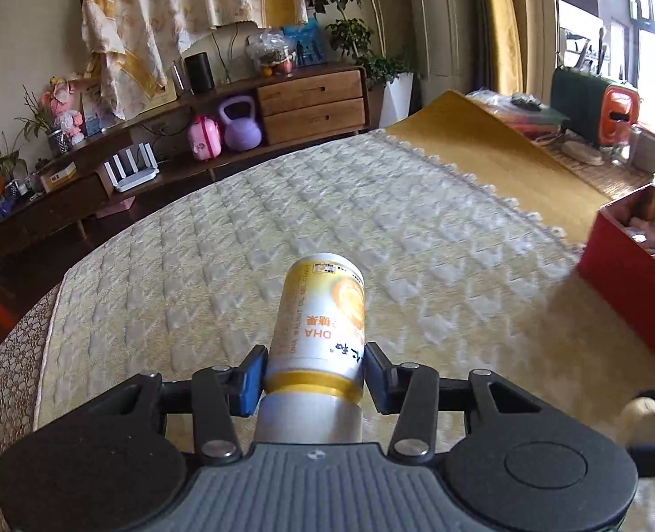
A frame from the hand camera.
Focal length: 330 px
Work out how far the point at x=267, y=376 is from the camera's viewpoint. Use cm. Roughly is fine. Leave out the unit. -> 12
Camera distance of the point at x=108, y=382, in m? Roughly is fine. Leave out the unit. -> 0.21
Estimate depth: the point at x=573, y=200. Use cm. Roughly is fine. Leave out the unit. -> 33
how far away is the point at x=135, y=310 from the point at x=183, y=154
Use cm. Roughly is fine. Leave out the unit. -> 154
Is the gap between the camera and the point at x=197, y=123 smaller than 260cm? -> Yes.
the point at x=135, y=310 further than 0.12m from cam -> Yes.
